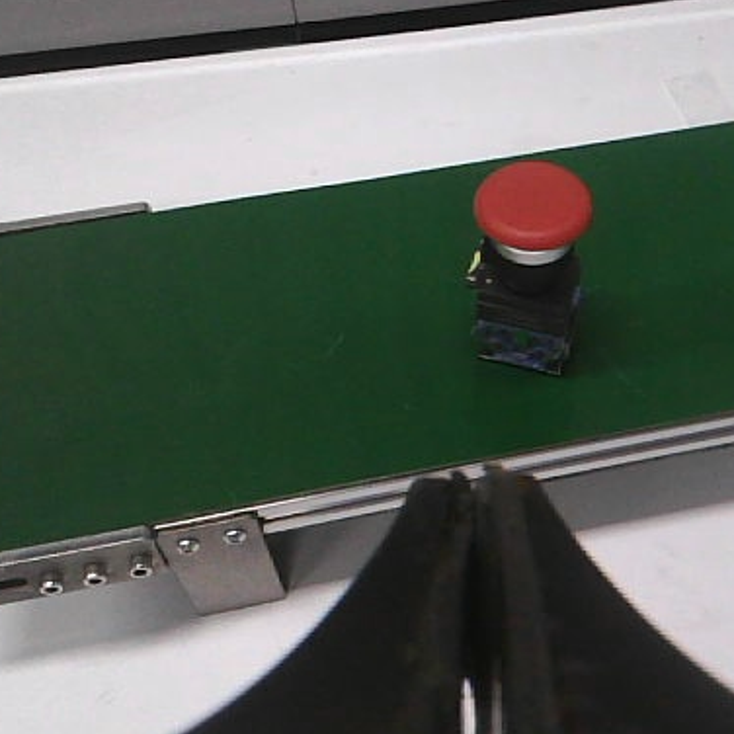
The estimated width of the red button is 4 cm.
